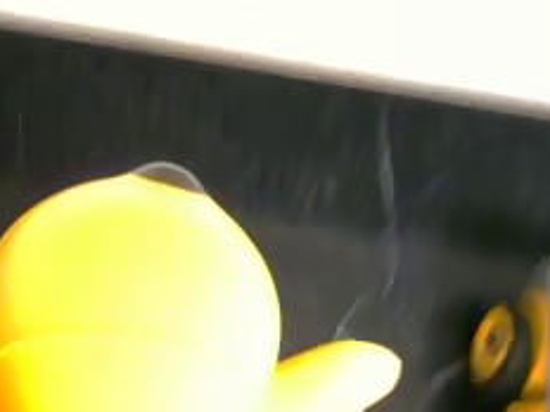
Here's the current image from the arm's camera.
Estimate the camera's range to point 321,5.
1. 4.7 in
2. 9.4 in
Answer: 2. 9.4 in
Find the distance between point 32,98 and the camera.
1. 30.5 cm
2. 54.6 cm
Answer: 1. 30.5 cm
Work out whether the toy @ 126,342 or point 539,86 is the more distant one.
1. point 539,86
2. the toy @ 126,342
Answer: 1. point 539,86
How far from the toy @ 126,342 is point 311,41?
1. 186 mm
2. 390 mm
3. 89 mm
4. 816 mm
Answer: 1. 186 mm
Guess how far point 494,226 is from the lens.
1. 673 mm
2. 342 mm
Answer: 2. 342 mm
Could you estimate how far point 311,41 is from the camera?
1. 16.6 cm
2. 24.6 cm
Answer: 2. 24.6 cm
